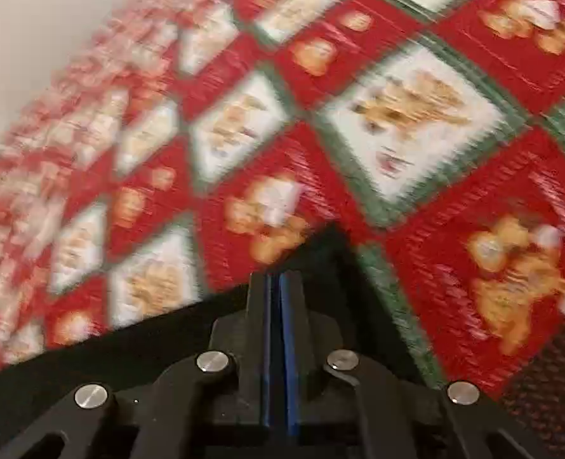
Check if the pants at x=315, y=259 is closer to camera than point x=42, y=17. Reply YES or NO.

YES

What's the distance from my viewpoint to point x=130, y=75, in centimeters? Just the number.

55

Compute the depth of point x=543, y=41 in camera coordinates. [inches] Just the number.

6

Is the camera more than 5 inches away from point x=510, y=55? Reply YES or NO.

YES

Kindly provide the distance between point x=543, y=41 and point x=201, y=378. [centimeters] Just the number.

22

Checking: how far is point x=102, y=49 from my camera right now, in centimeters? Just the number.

94

